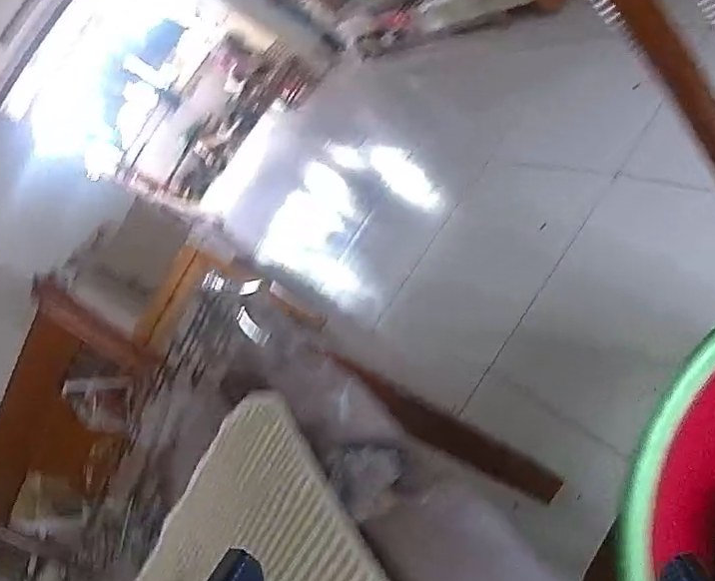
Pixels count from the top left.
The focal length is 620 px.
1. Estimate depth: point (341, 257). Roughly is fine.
2.6 m
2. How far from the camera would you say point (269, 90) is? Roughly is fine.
4.9 m
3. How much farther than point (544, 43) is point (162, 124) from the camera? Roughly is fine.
2.6 m
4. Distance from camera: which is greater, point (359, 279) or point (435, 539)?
Point (359, 279)
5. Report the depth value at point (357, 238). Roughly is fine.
2.6 m
